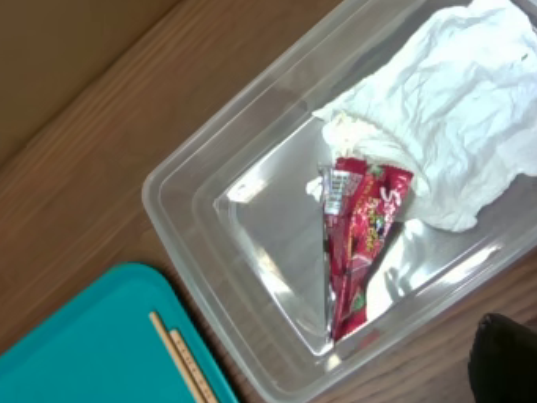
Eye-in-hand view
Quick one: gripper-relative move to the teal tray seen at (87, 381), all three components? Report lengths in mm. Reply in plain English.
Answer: In the tool frame, the teal tray is offset from the fingertips by 131 mm left, 327 mm down and 276 mm forward.
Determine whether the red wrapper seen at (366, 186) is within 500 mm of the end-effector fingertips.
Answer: Yep.
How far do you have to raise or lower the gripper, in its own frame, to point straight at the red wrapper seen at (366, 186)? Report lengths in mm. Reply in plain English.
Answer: For the arm to point straight at the red wrapper seen at (366, 186), its up/down shift in the gripper's own frame is 103 mm down.
